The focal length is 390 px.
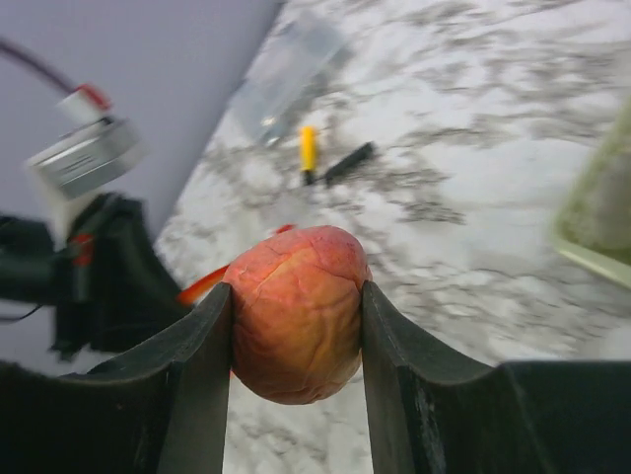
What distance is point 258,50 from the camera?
809 millimetres

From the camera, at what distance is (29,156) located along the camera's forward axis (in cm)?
62.6

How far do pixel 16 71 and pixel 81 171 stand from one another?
1.819 ft

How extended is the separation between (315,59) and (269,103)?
0.315 ft

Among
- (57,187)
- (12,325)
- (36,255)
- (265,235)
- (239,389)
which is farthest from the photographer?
(12,325)

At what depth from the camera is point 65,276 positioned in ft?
0.747

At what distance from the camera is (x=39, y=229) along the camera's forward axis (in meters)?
0.243

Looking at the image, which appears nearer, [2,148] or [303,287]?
[303,287]

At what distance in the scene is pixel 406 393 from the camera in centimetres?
6.4

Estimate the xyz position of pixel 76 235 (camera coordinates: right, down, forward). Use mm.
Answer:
(-141, -2, 224)

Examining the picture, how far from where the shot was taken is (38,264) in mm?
231

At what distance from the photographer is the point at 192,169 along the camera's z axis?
2.638ft

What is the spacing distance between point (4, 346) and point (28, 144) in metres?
0.367

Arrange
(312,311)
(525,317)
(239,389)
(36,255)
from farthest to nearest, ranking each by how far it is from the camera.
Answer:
(239,389)
(525,317)
(36,255)
(312,311)

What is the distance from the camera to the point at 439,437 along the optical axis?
0.056 metres

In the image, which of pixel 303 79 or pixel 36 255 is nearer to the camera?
pixel 36 255

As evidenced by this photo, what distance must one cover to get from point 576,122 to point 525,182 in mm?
66

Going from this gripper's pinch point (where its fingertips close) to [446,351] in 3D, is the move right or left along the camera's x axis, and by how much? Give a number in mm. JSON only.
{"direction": "right", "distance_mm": 33}

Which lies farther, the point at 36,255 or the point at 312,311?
the point at 36,255

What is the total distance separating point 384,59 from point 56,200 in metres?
0.450

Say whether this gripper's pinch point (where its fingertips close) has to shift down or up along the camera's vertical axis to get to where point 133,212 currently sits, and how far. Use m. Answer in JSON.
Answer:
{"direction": "up", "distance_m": 0.037}

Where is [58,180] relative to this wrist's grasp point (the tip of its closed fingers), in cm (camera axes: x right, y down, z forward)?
(-13.0, -5.1, 5.2)

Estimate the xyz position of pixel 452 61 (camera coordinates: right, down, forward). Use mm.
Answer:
(156, -206, 448)

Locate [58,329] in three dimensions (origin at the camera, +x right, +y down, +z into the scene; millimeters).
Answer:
(-168, 58, 248)

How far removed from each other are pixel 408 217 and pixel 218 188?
381mm

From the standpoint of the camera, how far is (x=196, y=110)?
2.533ft

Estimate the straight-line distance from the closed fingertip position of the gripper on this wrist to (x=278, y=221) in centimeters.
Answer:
39.6
